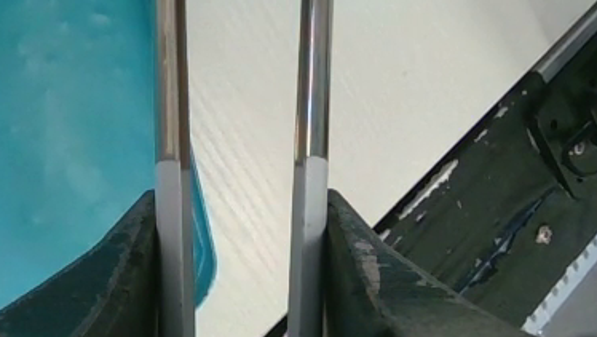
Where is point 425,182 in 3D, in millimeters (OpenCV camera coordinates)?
(67, 7, 375)

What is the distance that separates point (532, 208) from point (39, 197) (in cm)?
27.8

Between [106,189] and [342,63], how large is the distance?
12.9cm

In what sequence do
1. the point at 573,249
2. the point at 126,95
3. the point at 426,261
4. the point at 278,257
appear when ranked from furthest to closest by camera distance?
1. the point at 573,249
2. the point at 426,261
3. the point at 278,257
4. the point at 126,95

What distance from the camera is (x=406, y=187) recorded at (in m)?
0.369

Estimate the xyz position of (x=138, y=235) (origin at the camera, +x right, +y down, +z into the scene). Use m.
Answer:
(-0.026, 0.011, 0.112)

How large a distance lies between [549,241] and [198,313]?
222mm

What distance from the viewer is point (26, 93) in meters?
0.262

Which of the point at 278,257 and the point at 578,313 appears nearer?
the point at 278,257

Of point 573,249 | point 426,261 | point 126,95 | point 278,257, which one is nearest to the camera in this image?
point 126,95

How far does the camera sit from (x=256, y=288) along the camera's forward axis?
330 mm

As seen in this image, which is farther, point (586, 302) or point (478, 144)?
point (586, 302)

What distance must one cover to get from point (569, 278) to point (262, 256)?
21.3 cm

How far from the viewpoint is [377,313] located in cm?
8.5

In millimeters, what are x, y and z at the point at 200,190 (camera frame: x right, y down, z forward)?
(-44, 9, 303)

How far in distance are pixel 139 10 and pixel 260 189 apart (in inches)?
3.92

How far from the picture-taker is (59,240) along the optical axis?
0.276m

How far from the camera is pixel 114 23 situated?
276 mm

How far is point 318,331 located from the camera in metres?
0.119

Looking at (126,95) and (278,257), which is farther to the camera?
(278,257)

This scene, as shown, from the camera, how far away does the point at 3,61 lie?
0.839 feet

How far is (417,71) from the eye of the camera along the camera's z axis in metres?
0.362
